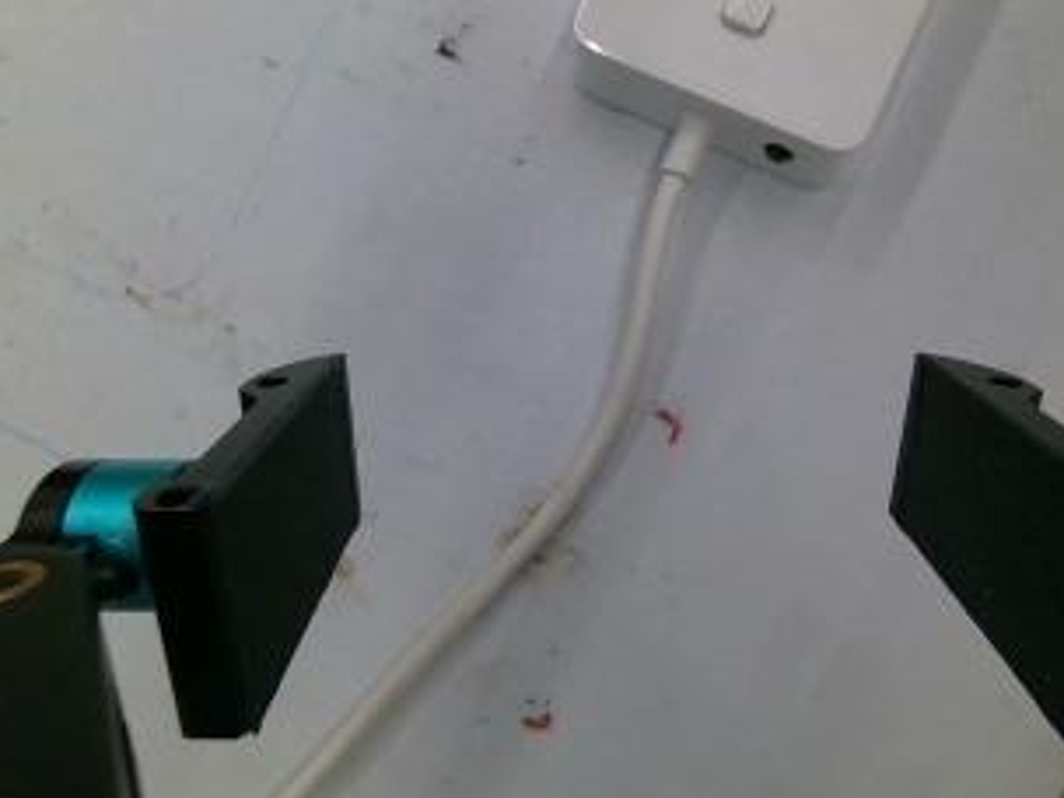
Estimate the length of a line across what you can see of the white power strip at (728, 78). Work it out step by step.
True size ≈ 8.6 cm
Opposite edges: (579, 78), (890, 78)
Size in pixels = 890 - 579 = 311 px
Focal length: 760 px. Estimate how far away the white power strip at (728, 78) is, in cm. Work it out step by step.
Distance = focal length * true size / size in pixels = 760 * 8.6 / 311 = 21.0 cm
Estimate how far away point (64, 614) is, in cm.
6.2
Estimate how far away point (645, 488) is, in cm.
22.7
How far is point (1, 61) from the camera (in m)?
0.249
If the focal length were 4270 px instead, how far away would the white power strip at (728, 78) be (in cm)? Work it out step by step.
Distance = focal length * true size / size in pixels = 4270 * 8.6 / 311 = 118.1 cm
